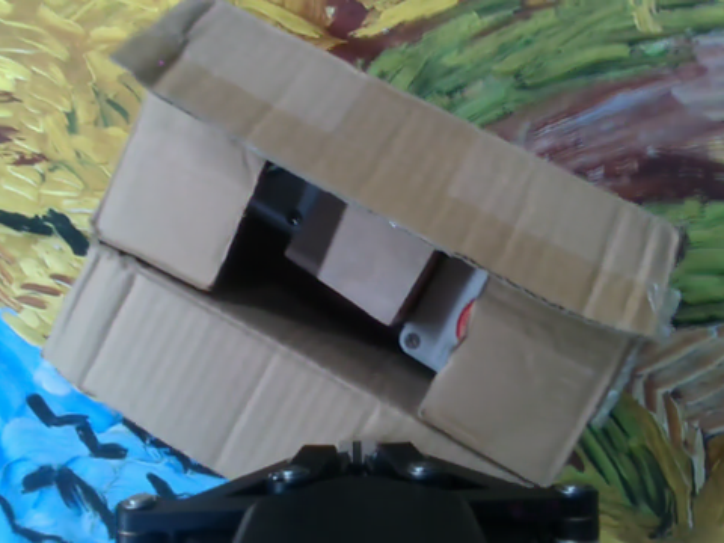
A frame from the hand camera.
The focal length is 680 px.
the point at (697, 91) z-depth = 14.7 inches
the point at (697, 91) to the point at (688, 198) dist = 2.3 inches
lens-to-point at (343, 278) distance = 11.8 inches
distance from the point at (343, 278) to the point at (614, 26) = 8.6 inches
